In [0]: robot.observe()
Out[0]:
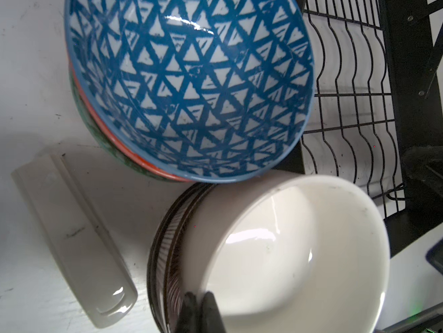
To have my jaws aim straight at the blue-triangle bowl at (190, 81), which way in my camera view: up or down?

Up

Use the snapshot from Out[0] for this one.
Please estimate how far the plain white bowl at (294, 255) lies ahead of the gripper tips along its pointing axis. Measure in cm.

4.8 cm

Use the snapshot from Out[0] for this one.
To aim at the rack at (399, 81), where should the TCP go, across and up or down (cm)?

Right by 30.0 cm and up by 5.2 cm

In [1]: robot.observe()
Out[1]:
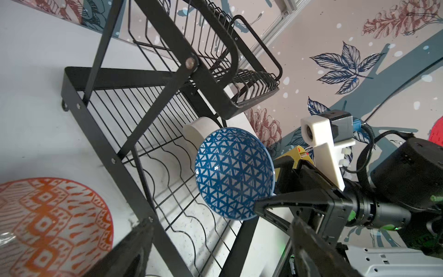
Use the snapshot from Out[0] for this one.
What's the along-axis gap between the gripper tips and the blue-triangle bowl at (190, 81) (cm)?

9.5 cm

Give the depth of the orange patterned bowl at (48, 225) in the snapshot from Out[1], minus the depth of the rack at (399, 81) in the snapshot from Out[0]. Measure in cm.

-16.5 cm

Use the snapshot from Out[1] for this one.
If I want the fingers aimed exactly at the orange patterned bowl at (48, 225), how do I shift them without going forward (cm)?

Left by 18.2 cm and down by 6.6 cm

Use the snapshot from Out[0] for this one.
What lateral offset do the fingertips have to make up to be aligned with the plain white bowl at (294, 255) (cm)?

Right by 6.5 cm

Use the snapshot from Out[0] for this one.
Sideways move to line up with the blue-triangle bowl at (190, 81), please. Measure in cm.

Left by 0.3 cm

